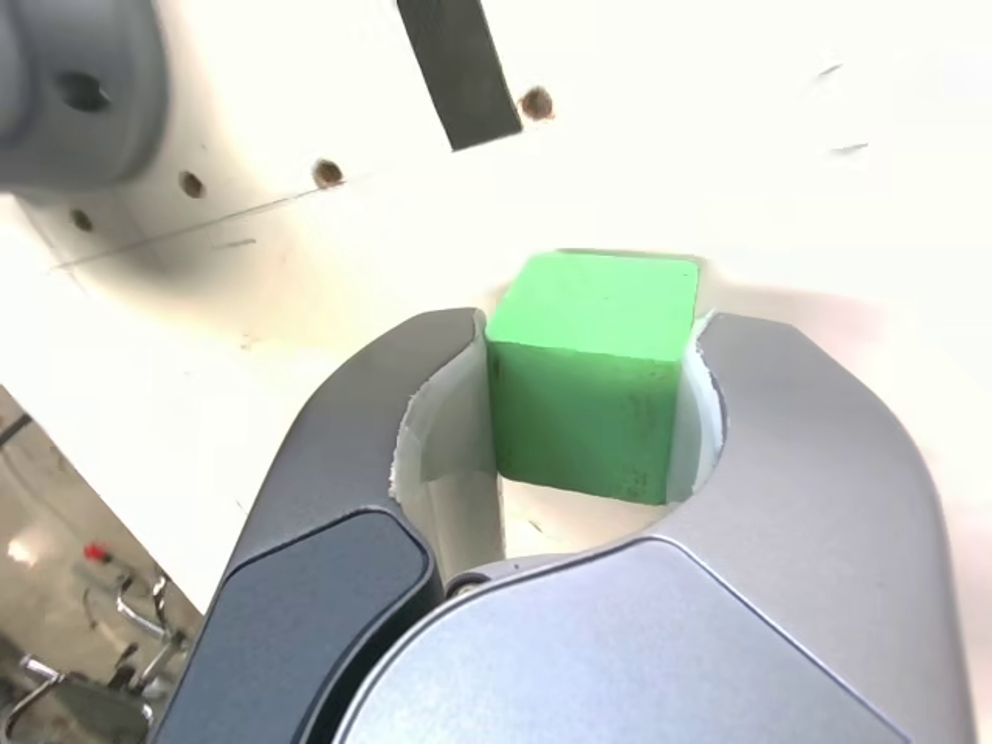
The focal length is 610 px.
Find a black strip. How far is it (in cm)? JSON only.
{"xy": [450, 34], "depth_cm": 13.9}
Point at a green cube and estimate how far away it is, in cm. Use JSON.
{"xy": [563, 383], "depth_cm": 11.4}
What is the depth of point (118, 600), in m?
2.286
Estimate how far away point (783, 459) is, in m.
0.071
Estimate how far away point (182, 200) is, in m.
0.194
